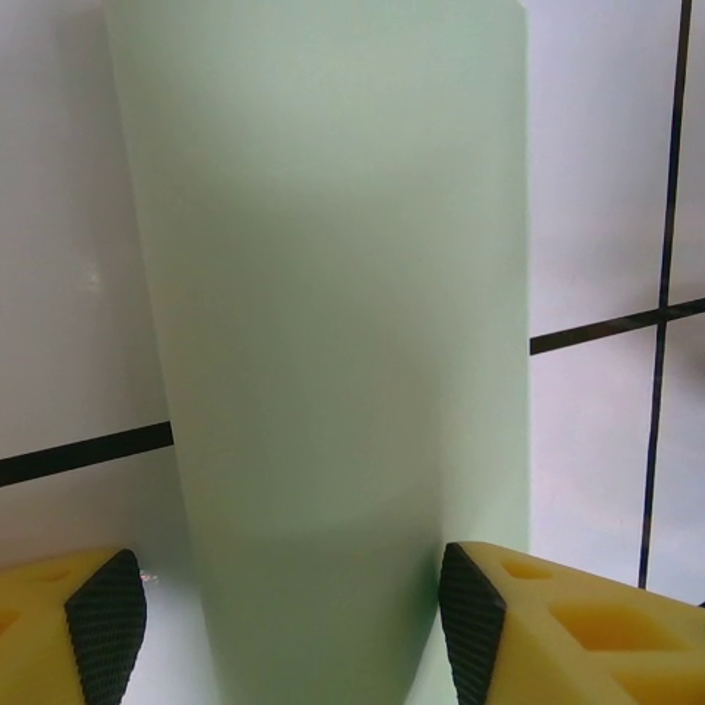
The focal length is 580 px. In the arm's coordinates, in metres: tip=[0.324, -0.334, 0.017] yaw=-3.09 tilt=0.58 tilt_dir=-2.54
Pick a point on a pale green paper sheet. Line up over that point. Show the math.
Pale green paper sheet: at (328, 147)
Spot straight below the gripper: (281, 562)
Gap right in the picture ≈ 0.008 m
Gap up in the picture ≈ 0.066 m
Picture right, in the arm's axes = (cos(yaw), sin(yaw)) = (cos(-3.09), sin(-3.09)) = (-0.999, -0.052)
Picture up, in the arm's axes = (-sin(yaw), cos(yaw)) = (0.052, -0.999)
Move = gap right × picture right + gap up × picture up = 0.008 × (-0.999, -0.052) + 0.066 × (0.052, -0.999) = (-0.005, -0.066) m
Goal = tip + move = (0.324, -0.334) + (-0.005, -0.066) = (0.319, -0.400) m
Distance to move = √((-0.005)² + (-0.066)²) = 0.066 m
Already lined up (within 0.02 m)? 0.066 ≥ 0.02, so no
